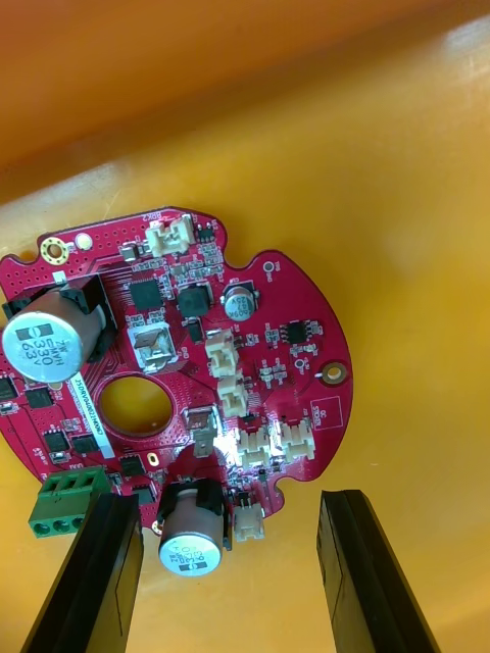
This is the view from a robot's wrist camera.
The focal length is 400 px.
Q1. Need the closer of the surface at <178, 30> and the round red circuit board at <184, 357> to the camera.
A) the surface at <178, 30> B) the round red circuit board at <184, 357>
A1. A)

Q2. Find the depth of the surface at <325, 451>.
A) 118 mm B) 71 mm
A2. A)

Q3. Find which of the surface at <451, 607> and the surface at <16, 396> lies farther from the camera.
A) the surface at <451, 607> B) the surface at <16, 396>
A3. A)

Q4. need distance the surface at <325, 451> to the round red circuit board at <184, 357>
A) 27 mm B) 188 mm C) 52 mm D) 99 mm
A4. C)

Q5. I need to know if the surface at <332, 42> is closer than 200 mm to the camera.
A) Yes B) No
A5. A)

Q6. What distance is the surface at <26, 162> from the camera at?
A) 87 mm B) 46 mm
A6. A)

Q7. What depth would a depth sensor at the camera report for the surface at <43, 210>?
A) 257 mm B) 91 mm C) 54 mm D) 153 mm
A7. B)

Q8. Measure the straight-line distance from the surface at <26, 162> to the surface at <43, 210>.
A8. 11 mm

